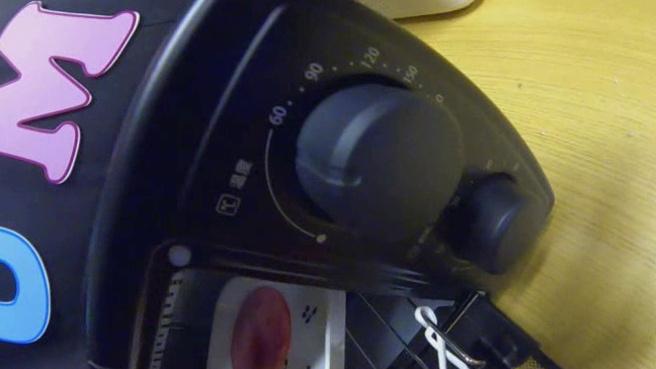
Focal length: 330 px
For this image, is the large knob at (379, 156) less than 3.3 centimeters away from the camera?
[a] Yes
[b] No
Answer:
b
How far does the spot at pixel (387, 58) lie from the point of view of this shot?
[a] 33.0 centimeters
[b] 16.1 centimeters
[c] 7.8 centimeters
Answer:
c
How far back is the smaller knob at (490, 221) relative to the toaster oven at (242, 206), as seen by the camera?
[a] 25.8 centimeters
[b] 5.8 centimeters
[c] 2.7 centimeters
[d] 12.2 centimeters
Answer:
c
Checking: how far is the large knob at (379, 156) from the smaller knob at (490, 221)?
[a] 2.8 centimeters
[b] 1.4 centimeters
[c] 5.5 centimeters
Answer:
c
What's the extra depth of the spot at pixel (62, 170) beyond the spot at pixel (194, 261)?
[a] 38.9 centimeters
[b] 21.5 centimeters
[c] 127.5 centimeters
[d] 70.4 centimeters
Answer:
a
